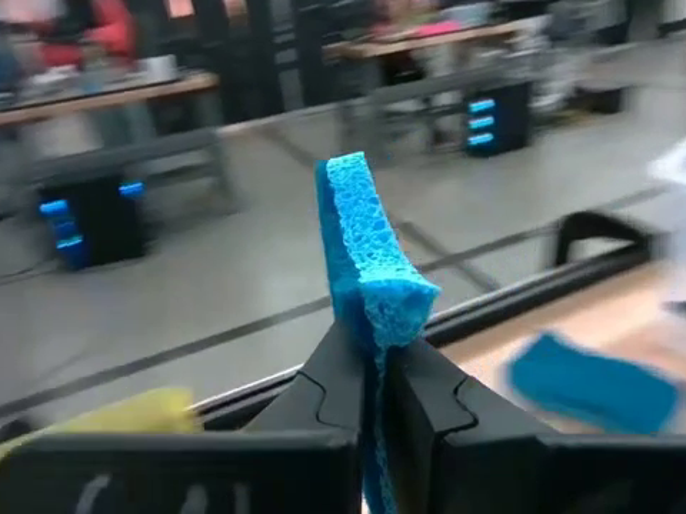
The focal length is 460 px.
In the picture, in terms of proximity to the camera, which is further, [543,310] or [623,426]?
[543,310]

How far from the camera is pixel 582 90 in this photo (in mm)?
4178

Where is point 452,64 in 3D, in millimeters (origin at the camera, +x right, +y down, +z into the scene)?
(837, -1476, 3576)

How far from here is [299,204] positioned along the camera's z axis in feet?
10.001

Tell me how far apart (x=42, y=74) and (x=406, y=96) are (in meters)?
2.294

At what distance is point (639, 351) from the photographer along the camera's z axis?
0.379 m

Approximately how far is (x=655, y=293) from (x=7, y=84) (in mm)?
3098

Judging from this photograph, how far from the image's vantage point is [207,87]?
266.9 cm

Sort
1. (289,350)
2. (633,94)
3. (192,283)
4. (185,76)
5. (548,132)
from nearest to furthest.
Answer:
(289,350), (192,283), (185,76), (548,132), (633,94)

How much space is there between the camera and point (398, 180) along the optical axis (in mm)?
3286

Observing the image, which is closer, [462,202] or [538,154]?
[462,202]

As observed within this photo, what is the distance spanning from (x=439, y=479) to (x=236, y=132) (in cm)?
522.7

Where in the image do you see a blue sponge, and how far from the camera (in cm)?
(365, 271), 10.3 cm

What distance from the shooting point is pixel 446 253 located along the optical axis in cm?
231.3

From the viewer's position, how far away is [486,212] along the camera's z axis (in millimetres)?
2683

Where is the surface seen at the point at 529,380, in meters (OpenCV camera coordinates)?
(0.138, 0.092, 0.344)

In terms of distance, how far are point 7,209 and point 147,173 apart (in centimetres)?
95.7

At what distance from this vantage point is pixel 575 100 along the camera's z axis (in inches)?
166.62
